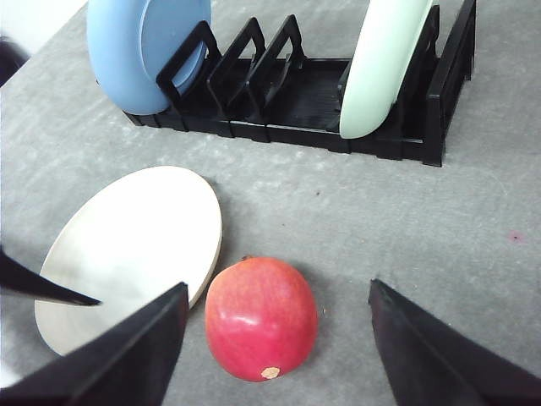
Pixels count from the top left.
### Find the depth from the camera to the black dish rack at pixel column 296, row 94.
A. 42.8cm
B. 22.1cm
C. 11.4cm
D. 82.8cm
A

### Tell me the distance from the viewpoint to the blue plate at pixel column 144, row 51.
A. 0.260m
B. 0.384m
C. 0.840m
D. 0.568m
B

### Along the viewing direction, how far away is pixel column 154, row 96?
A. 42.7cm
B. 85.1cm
A

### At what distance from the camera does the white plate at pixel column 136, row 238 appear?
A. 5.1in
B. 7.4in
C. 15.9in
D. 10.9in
C

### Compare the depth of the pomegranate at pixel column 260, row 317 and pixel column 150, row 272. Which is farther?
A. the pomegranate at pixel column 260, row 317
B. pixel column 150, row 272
B

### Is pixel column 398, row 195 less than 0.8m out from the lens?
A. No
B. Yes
B

